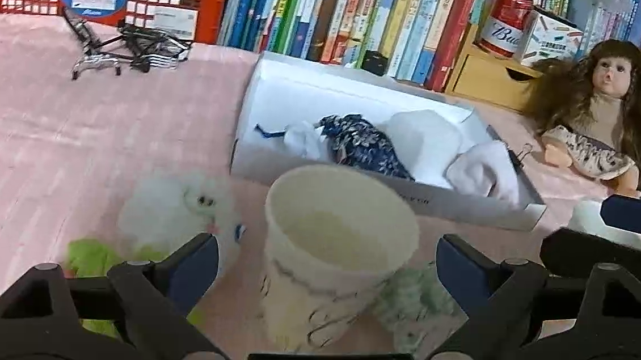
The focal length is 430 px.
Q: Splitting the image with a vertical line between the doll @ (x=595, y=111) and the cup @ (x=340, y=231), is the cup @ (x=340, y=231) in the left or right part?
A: left
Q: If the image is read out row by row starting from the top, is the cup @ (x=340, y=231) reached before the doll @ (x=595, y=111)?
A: no
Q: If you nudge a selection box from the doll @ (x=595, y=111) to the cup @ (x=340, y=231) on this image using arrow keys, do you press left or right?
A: left
